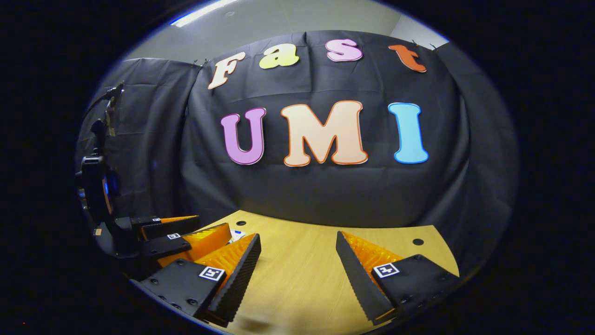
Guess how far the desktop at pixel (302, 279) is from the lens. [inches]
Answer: about 13.8 in
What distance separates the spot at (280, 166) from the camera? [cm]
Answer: about 65.2 cm
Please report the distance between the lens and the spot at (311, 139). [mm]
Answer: about 580 mm
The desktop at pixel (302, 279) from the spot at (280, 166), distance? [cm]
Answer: about 51.6 cm
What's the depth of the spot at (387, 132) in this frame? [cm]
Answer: about 46.1 cm
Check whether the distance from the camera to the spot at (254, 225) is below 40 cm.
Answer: no
